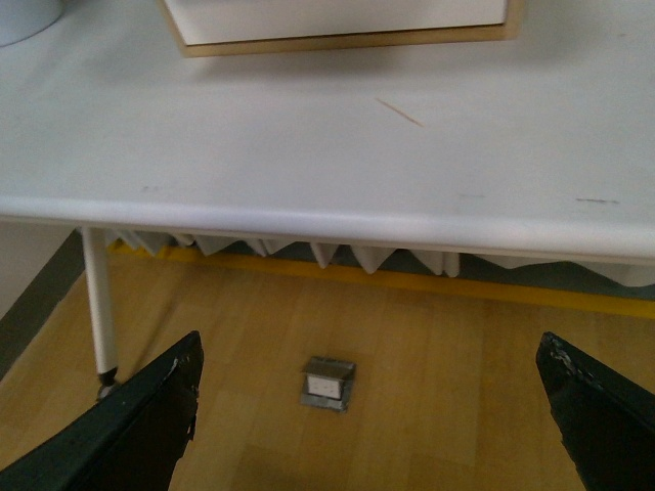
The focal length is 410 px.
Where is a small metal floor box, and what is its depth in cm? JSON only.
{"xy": [328, 384], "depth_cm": 90.4}
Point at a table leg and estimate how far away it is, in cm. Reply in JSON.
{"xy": [98, 308], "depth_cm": 75.6}
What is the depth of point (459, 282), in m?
0.98
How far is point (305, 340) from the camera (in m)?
0.97
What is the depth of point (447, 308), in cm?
95.9
